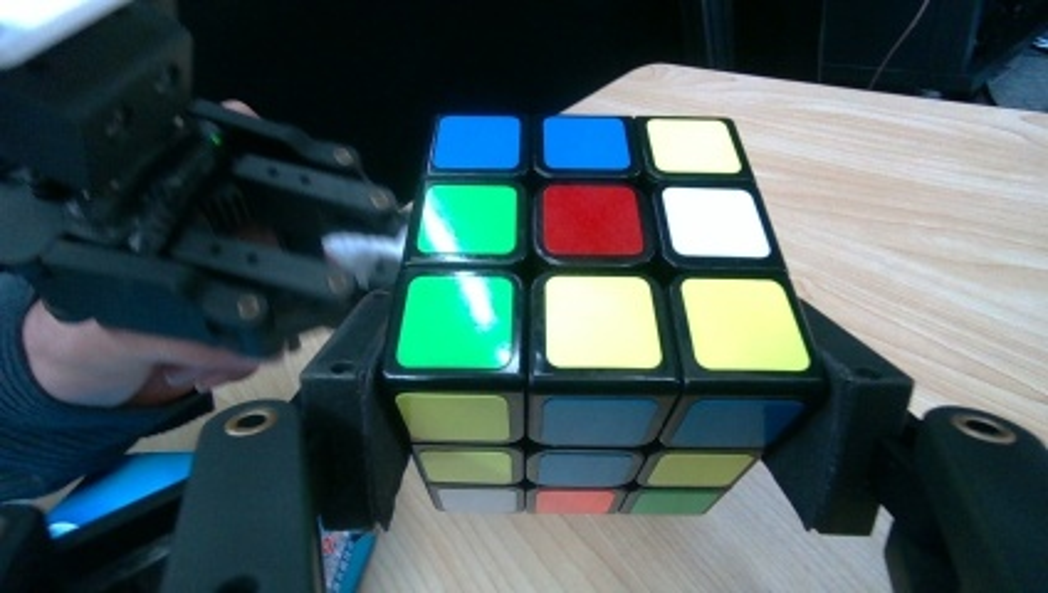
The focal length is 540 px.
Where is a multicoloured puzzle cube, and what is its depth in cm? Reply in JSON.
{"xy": [601, 369], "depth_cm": 6.1}
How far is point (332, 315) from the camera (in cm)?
14.7
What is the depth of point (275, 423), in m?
0.061
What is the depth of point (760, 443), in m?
0.072
